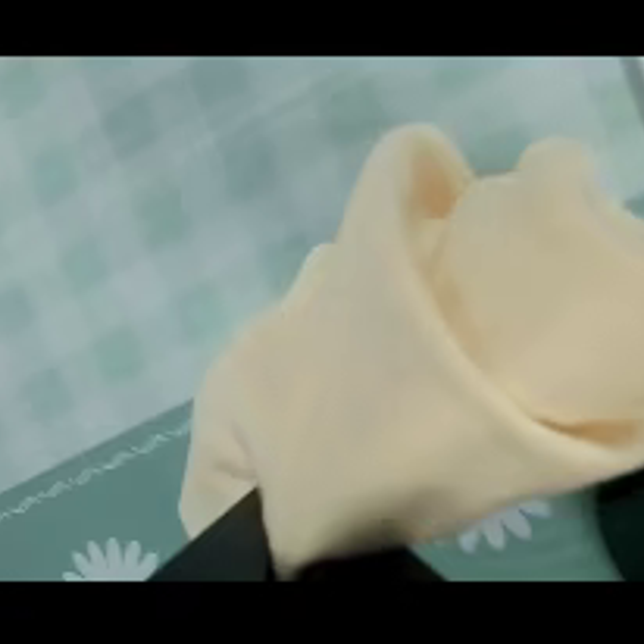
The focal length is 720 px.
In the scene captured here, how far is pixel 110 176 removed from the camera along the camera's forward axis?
58.2 centimetres

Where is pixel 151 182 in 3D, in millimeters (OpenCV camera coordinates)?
(-136, -111, 573)

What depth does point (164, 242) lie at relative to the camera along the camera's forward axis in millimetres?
575

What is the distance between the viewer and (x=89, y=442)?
1.986ft

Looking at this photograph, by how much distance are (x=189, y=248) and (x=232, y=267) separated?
0.040 metres

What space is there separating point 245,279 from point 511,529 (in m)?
0.272

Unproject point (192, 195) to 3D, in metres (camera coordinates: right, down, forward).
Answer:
(-0.102, -0.100, 0.566)

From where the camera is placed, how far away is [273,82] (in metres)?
0.541

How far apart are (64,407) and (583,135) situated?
457 mm

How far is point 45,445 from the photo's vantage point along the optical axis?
2.022ft

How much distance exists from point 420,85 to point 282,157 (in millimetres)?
111

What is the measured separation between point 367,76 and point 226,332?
21.7cm

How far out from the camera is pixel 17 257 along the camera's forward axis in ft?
2.002

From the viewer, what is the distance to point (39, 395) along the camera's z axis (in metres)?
0.615

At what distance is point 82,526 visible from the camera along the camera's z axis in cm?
61.1

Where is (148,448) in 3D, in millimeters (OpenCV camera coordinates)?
(-146, 106, 591)

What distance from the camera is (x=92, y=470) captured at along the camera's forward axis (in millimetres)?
606
